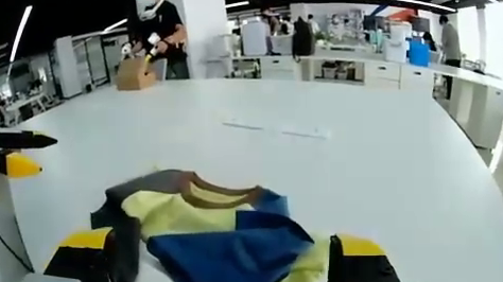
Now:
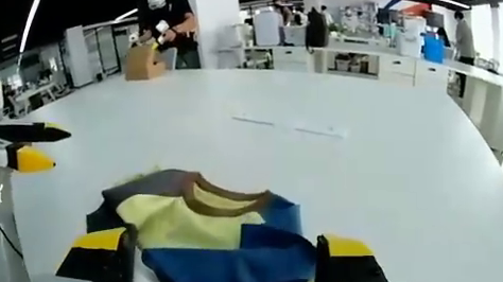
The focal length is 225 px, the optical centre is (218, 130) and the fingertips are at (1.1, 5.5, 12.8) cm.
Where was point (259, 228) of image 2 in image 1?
[251, 213]
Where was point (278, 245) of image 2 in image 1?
[270, 226]
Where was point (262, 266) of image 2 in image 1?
[257, 245]
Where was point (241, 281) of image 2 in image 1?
[238, 259]
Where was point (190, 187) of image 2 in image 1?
[187, 185]
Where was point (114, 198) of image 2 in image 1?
[117, 196]
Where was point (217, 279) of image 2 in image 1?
[216, 258]
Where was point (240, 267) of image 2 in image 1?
[236, 247]
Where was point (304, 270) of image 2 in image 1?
[294, 246]
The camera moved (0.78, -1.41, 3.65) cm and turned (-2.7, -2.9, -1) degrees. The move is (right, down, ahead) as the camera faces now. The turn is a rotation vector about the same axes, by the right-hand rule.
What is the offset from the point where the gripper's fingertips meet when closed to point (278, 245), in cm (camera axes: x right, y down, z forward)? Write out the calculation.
In image 1: (270, 226)
Lens distortion: too large to triangulate
Estimated depth ≈ 18.9 cm
Right of the camera ≈ 5.7 cm
Down from the camera ≈ 11.0 cm
Offset = (right, down, depth) − fingertips = (5.7, 11.0, 18.9) − (1.1, 5.5, 12.8) = (4.6, 5.5, 6.1) cm
Between the fingers? no
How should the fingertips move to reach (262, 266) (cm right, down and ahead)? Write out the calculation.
In image 1: (257, 245)
Lens distortion: too large to triangulate
Estimated depth ≈ 17.0 cm
Right of the camera ≈ 3.9 cm
Down from the camera ≈ 12.1 cm
Offset = (right, down, depth) − fingertips = (3.9, 12.1, 17.0) − (1.1, 5.5, 12.8) = (2.8, 6.6, 4.2) cm
Between the fingers? no
